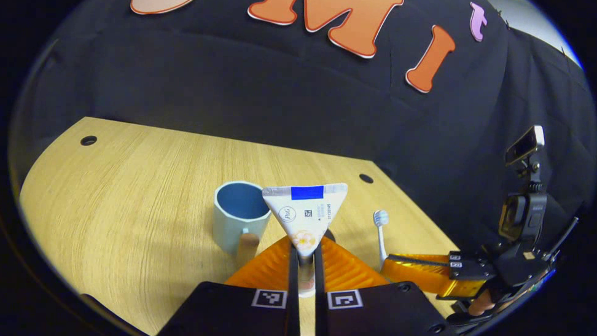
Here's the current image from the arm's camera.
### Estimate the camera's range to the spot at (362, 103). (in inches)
23.4 inches

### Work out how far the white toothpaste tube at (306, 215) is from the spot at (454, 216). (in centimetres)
94.6 centimetres

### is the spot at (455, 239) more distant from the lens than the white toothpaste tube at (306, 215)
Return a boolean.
true

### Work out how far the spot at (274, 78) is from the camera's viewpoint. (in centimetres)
49.0 centimetres

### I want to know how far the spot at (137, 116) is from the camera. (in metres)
0.448 metres

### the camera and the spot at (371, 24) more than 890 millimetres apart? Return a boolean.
false

